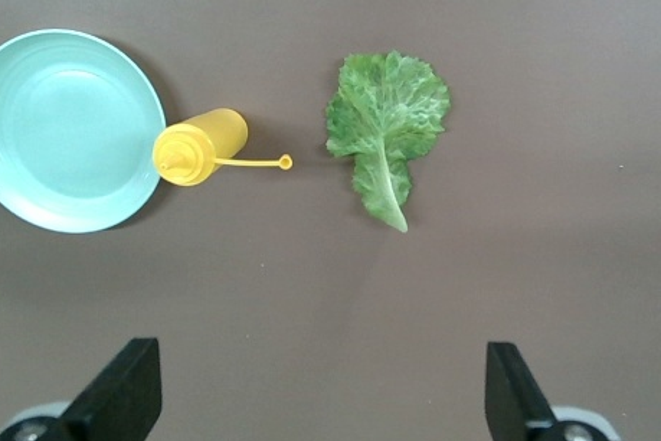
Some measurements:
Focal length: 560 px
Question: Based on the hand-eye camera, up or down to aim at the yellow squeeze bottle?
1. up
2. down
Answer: 1

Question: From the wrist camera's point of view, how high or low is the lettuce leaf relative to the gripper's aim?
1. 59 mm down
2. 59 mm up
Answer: 2

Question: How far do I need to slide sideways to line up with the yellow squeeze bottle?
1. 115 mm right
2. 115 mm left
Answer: 2

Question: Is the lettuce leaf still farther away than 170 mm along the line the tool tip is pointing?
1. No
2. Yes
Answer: 2

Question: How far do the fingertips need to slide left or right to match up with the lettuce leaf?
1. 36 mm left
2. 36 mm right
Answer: 2

